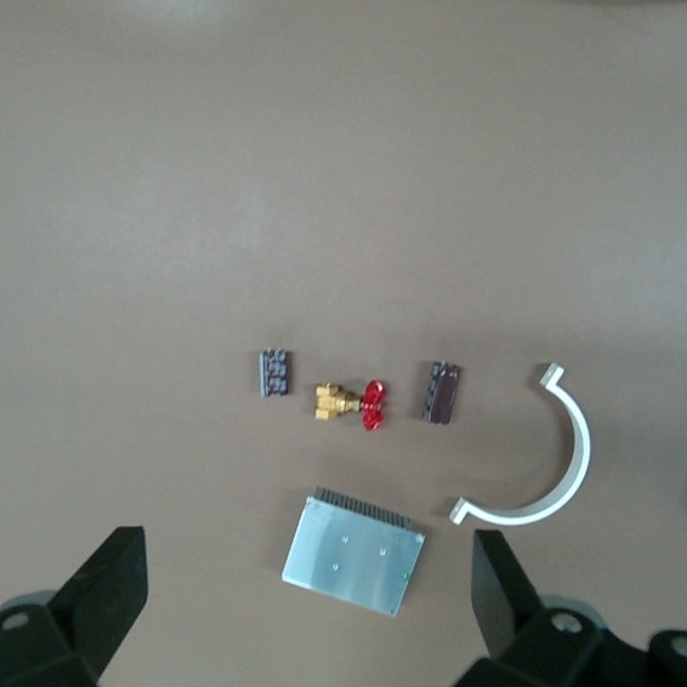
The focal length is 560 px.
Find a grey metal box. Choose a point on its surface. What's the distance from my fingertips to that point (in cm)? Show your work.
Where the fingertips would meet: at (308, 559), depth ≈ 16.4 cm
Grey metal box: at (354, 554), depth ≈ 58.4 cm
Ahead = object depth − fingertip depth = 58.4 − 16.4 = 42.0 cm
Right of the fingertips ≈ 2.1 cm
Down from the fingertips ≈ 15.4 cm
Distance = √(ahead² + right² + down²) = √(42.0² + 2.1² + 15.4²) = 44.8 cm
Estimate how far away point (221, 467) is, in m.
0.62
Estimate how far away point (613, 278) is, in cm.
57.4
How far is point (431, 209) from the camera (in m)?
0.58
